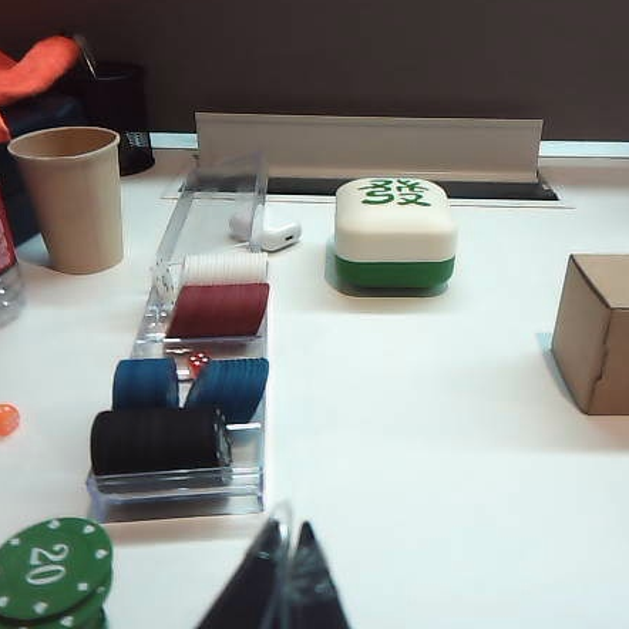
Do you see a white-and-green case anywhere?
yes
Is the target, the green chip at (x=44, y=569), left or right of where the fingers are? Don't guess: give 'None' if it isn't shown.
left
